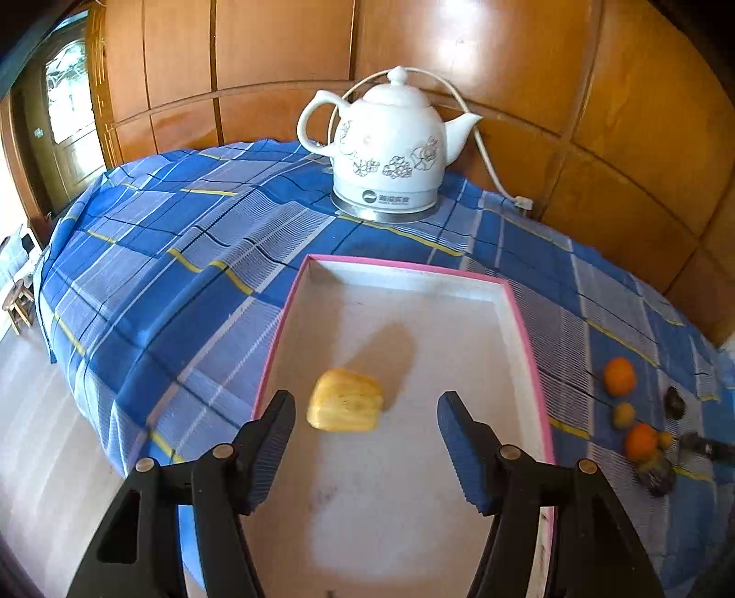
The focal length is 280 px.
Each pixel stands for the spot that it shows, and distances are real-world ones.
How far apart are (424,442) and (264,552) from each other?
0.13 meters

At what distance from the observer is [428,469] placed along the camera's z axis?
0.16 meters

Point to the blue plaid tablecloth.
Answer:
(184, 258)

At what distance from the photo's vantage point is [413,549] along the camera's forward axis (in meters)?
0.13

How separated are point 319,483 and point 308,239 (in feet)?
0.81

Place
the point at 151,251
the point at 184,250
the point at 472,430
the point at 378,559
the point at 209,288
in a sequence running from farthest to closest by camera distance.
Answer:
the point at 151,251 → the point at 184,250 → the point at 209,288 → the point at 378,559 → the point at 472,430

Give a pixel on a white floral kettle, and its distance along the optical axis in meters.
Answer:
[391,147], 0.268 meters

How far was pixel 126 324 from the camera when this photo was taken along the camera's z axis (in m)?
0.20

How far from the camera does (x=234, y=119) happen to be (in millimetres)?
503

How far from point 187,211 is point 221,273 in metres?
0.21

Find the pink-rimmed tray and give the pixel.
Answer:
(519, 313)

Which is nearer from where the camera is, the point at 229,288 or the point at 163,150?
the point at 229,288

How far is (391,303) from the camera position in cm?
24.7

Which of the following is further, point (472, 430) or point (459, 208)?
point (459, 208)

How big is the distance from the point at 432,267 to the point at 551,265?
0.702 feet

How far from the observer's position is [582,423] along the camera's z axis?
18.5 cm

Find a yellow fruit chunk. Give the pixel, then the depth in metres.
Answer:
[346,399], 0.159 metres

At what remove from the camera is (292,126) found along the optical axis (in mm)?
489

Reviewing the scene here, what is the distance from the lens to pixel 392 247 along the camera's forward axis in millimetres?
302

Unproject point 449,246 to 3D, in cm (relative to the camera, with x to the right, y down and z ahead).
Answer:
(9.7, -8.6, 31.0)

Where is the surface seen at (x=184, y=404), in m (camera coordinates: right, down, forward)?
(-0.135, 0.062, 0.173)
